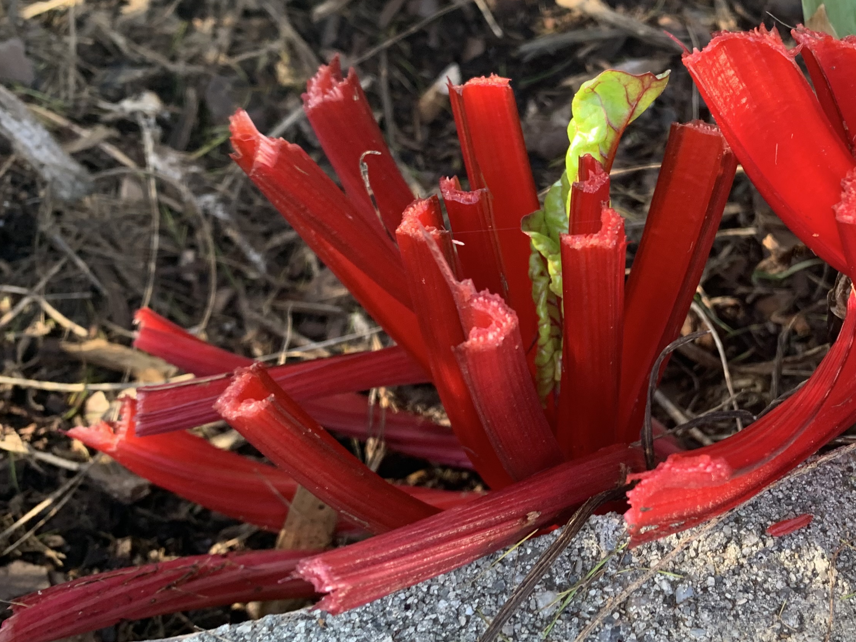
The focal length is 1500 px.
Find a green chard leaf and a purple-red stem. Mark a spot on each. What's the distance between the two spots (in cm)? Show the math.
Green chard leaf: pixel (553, 217), depth: about 44.7 cm
Purple-red stem: pixel (500, 178), depth: about 46.9 cm
Gap in the image plane: about 2.2 cm
Depth gap = 46.9 - 44.7 = 2.2 cm
Distance = sqrt(gap in the image plane^2 + depth gap^2) = sqrt(2.2^2 + 2.2^2) = 3.1 cm
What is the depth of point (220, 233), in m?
0.619
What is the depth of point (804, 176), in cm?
41.2
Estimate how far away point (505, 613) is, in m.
0.416
